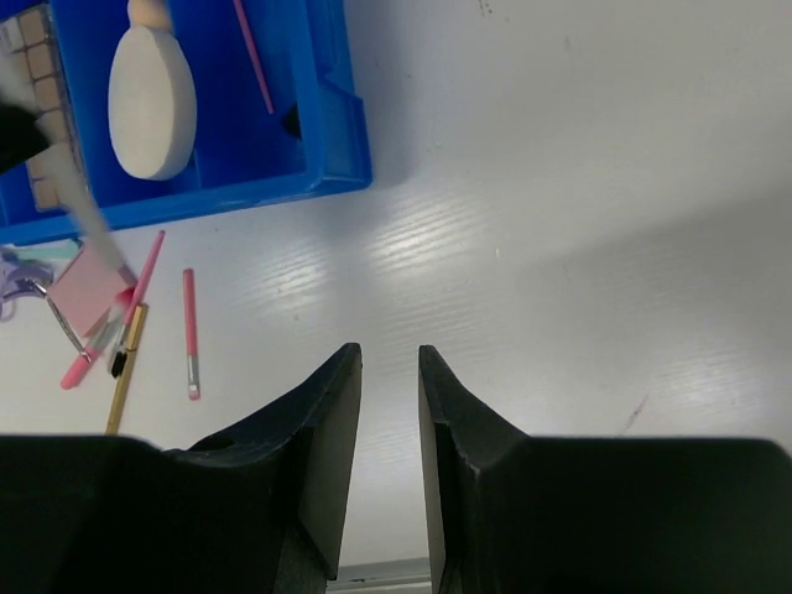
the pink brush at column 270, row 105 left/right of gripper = left
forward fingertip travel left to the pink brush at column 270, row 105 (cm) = 22
